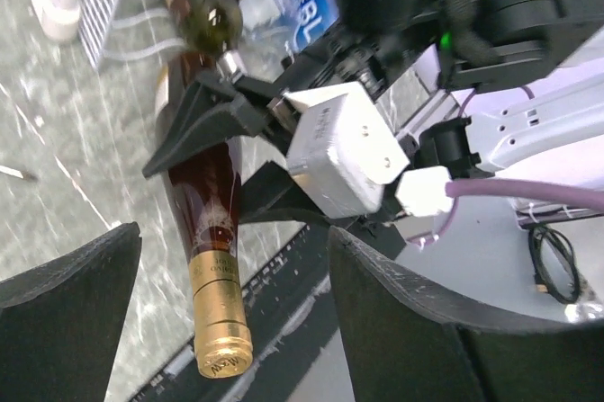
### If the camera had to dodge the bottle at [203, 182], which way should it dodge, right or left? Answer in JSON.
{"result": "right"}

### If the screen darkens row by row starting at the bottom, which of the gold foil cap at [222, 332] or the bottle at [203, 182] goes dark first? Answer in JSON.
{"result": "the gold foil cap"}

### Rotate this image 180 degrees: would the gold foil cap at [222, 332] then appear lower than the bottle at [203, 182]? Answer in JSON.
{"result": "no"}

